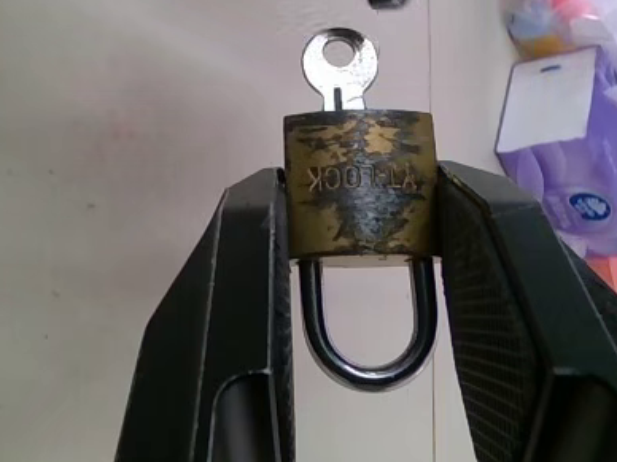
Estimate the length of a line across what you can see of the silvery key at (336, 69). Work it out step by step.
Real span ≈ 1.2 cm
Opposite edges: (302, 69), (377, 69)
Span in the image = 377 - 302 = 75 px
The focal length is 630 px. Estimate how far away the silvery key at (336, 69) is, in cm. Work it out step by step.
Distance from the camera = focal length × real span / span in the image = 630 × 1.2 / 75 = 10.1 cm
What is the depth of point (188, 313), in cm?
6.6
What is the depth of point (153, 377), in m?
0.061
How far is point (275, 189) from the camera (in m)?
0.094
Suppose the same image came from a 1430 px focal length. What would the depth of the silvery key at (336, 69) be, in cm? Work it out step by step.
Distance from the camera = focal length × real span / span in the image = 1430 × 1.2 / 75 = 22.9 cm
